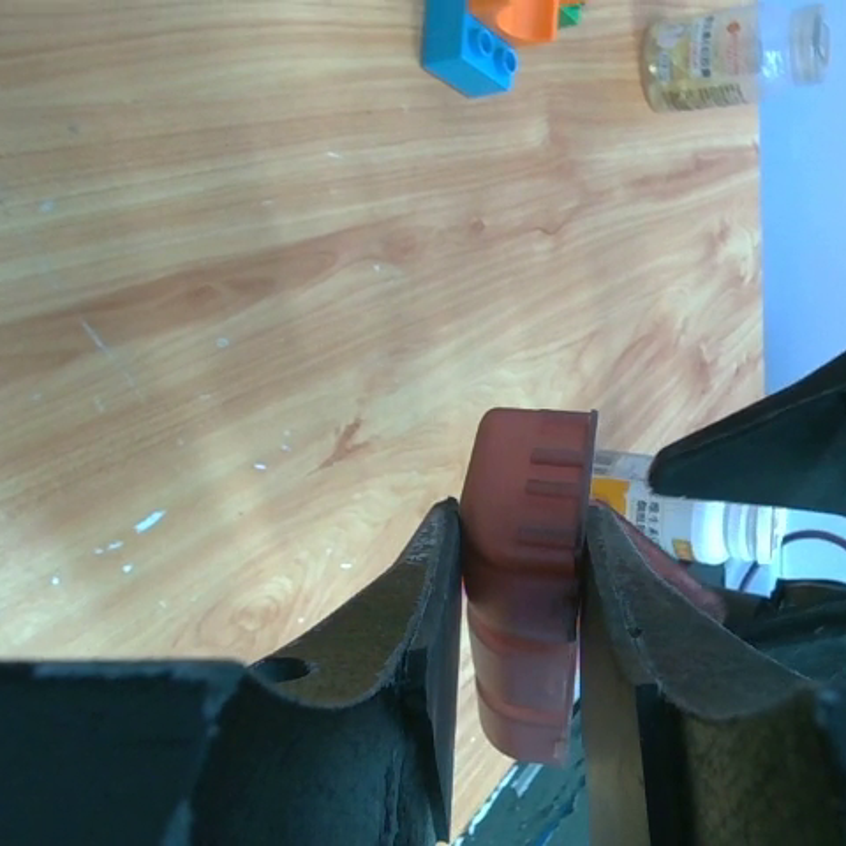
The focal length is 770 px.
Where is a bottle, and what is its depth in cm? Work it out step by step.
Location: (739, 51)
Opposite edges: (643, 74), (828, 37)
Span in pixels = sqrt((828 - 643)^2 + (74 - 37)^2) = 189 px
True span: about 9.9 cm
Distance from the camera = focal length * true span / span in pixels = 770 * 9.9 / 189 = 40.3 cm
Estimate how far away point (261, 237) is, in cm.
22.9
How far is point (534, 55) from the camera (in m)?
0.344
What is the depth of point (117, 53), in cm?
18.7
